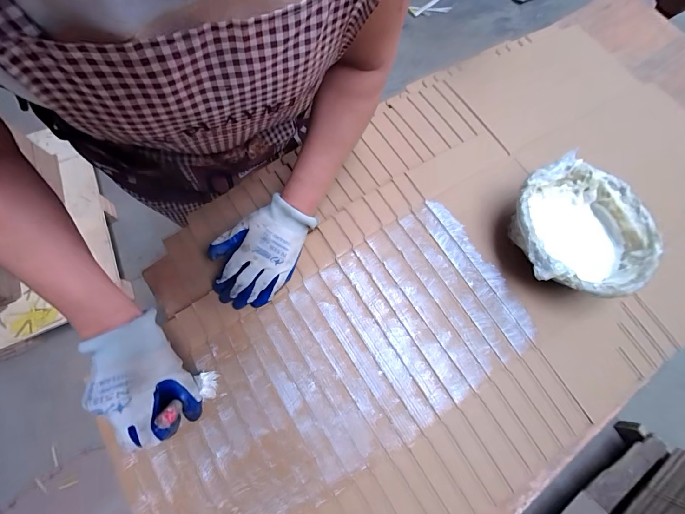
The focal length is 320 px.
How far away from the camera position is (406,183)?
51.1 centimetres

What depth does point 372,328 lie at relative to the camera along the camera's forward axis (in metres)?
0.444

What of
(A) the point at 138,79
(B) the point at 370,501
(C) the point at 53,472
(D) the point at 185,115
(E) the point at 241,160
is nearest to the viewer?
(A) the point at 138,79

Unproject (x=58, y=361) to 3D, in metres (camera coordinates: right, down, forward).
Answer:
(-1.056, 0.390, 1.187)

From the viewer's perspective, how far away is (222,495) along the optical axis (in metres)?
0.406

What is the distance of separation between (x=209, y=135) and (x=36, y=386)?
139.4 centimetres

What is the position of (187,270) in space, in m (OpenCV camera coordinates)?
(-0.240, 0.021, 0.495)

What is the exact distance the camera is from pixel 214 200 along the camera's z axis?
20.81 inches

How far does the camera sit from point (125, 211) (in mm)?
1308

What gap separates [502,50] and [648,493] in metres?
1.343

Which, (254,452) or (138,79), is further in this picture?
(254,452)

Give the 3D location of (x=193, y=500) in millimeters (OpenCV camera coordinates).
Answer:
(-191, 311, 408)

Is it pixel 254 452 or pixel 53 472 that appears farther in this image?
pixel 53 472

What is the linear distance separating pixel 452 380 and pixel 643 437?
46.41 inches

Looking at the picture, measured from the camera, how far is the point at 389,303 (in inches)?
17.88

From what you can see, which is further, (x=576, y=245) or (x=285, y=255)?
(x=576, y=245)

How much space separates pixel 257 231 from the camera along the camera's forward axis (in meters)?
0.433

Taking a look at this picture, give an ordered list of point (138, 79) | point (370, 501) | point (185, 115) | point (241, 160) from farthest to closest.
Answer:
point (241, 160), point (370, 501), point (185, 115), point (138, 79)

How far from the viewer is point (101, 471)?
1102mm

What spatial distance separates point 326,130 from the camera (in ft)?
1.323

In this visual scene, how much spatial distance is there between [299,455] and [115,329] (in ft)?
0.868

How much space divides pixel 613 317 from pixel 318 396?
0.439 m

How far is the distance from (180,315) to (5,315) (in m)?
1.131
